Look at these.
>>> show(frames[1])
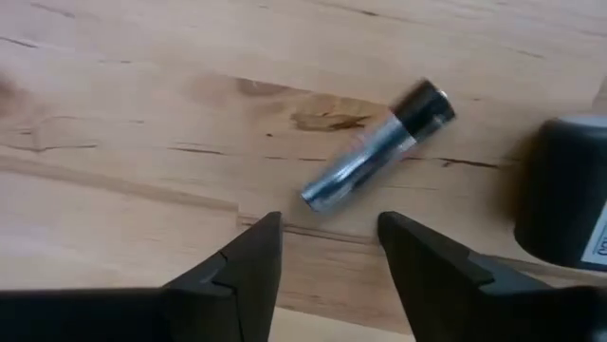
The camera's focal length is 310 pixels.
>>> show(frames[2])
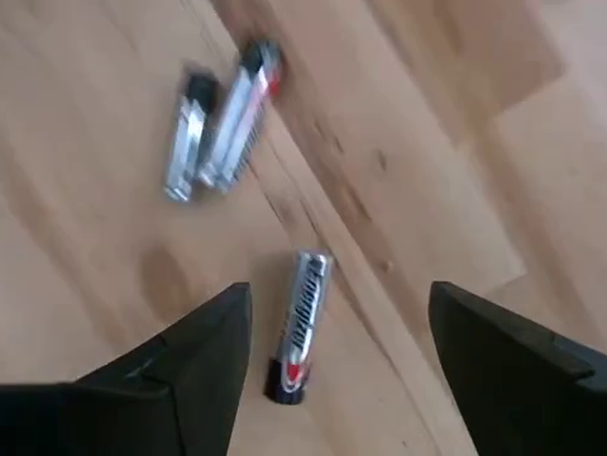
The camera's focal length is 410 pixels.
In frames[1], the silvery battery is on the right.
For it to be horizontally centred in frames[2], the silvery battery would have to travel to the right.
